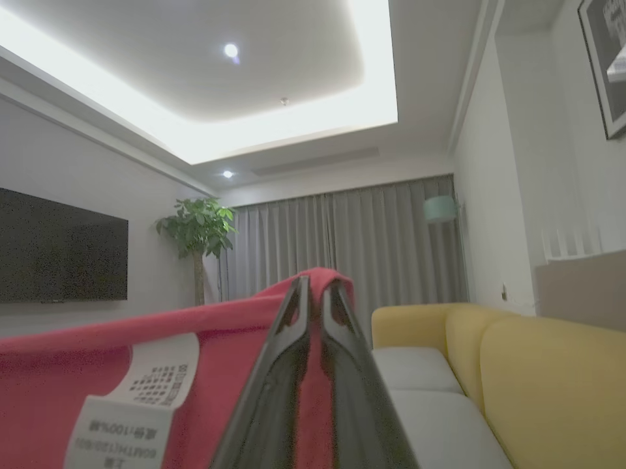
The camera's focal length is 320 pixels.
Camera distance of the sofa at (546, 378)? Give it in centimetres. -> 65.5 cm
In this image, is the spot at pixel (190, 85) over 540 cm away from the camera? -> no
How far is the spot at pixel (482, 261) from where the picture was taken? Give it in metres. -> 2.444 m
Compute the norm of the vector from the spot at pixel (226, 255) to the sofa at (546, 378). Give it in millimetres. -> 3739 mm
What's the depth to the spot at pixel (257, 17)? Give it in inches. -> 82.9 in
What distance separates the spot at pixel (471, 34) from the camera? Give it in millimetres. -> 2051 mm
